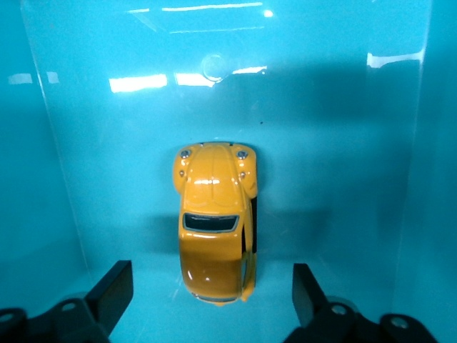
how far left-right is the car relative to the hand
Right: 0.2 centimetres.
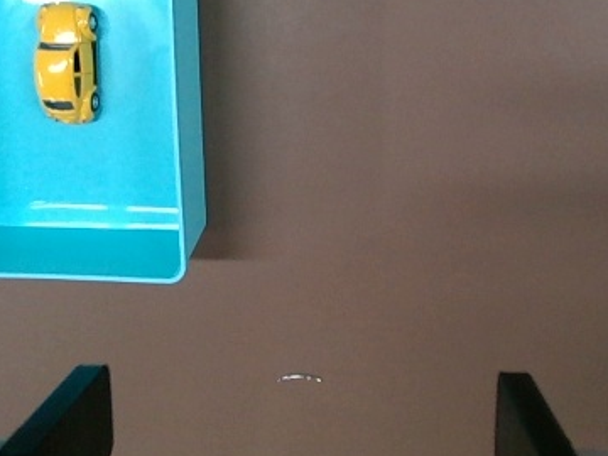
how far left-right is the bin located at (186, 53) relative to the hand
Left: 11.9 centimetres.
